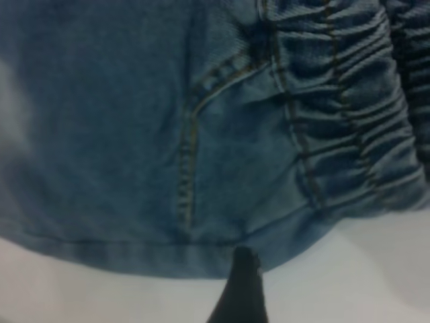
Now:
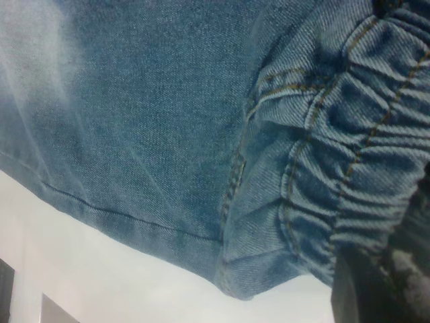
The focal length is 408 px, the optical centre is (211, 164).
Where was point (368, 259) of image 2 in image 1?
on the gripper
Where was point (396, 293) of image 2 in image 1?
on the gripper
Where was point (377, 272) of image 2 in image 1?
on the gripper
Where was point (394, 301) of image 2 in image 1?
on the gripper
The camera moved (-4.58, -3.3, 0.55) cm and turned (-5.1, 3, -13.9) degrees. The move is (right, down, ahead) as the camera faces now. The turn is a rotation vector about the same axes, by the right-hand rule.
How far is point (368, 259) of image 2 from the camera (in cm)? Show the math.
Match in image 1: it moves with the camera, so can't triangulate
Estimated depth ≈ 11.2 cm
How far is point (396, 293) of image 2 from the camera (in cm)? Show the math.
Match in image 1: it moves with the camera, so can't triangulate
Estimated depth ≈ 9.6 cm
